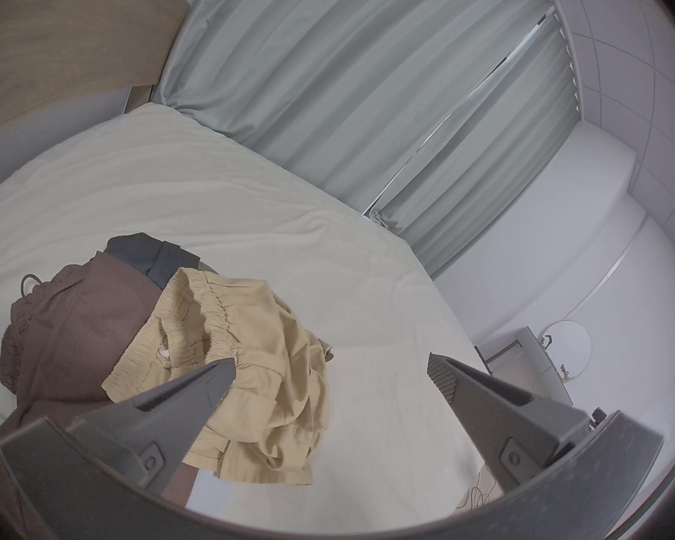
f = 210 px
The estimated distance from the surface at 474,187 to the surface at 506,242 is 74.9 cm.
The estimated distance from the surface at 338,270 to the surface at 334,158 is 77.1 cm.
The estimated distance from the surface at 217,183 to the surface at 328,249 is 41.5 cm.
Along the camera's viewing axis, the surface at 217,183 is 52.0 cm out.
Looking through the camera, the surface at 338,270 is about 65.5 cm away.
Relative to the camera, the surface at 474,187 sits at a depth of 150.8 cm.
